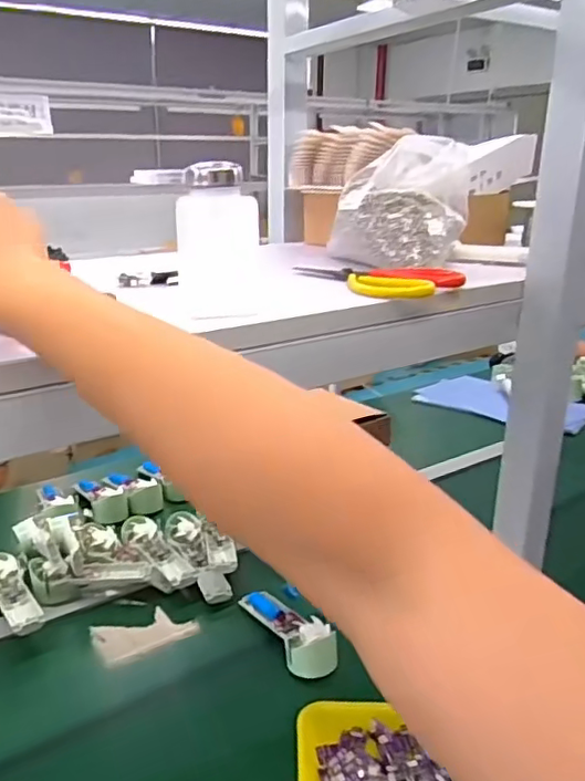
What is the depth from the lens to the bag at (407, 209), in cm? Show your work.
Edge pixels: (337, 202), (468, 202)
Real size across the view ≈ 13.9 cm
Size in pixels = 468 - 337 = 131 px
Focal length ≈ 630 px
Distance from the camera = focal length · real size / size in pixels = 630 · 13.9 / 131 = 66.8 cm
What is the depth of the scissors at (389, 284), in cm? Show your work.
Edge pixels: (299, 273), (464, 276)
Real size across the view ≈ 15.3 cm
Size in pixels = √((464 - 299)² + (276 - 273)²) = 165 px
Distance from the camera = focal length · real size / size in pixels = 630 · 15.3 / 165 = 58.4 cm
